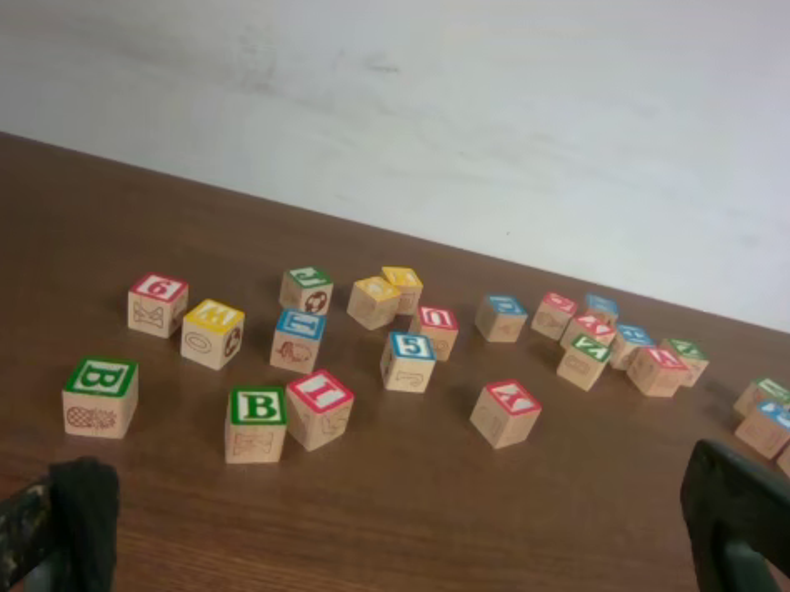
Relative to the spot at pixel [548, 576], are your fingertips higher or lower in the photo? higher
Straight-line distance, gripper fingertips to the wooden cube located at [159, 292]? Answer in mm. 311 mm
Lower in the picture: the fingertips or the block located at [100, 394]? the fingertips
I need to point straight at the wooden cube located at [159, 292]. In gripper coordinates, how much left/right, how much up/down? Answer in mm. left: 152 mm, down: 88 mm
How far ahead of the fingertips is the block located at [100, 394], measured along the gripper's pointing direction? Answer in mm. 154 mm
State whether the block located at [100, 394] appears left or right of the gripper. left
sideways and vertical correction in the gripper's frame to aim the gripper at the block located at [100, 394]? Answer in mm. left: 145 mm, down: 96 mm
